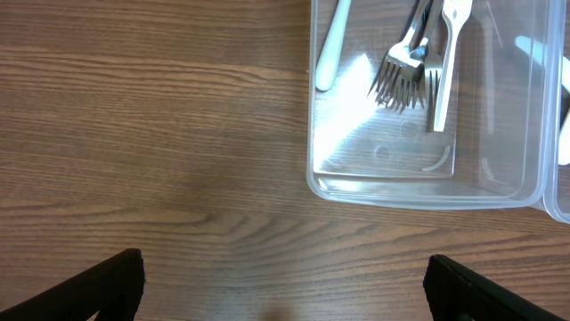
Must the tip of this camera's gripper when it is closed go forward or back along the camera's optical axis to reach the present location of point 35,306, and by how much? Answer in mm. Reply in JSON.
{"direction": "back", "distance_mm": 36}

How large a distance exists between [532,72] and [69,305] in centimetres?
32.8

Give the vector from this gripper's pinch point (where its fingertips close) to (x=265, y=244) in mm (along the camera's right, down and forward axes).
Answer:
(-21, 56, 219)

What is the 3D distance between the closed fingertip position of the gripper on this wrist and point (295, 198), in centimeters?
21.9

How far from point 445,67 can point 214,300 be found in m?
0.351

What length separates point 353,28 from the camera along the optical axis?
1.017ft

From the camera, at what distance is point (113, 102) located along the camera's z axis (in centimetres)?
30.7

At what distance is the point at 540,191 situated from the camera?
0.719ft

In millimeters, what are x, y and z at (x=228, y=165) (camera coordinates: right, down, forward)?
(-62, 4, 311)

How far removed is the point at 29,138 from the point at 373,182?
37.2 centimetres

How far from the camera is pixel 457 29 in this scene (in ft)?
0.986

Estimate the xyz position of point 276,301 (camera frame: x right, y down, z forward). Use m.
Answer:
(-0.011, 0.153, 0.317)

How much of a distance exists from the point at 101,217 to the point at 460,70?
0.420m

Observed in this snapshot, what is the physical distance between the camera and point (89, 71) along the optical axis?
1.001ft

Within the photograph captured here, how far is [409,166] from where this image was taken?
316mm

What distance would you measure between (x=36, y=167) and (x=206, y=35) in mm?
230

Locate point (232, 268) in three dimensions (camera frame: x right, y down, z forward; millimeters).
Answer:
(-59, 116, 315)

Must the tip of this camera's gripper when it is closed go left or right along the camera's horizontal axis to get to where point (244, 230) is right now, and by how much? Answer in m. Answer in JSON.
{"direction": "left", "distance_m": 0.044}

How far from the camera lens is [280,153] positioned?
0.312 m

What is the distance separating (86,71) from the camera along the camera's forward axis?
1.001 ft

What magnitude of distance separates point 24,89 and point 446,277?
40.8 cm

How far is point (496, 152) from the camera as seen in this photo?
1.041 ft
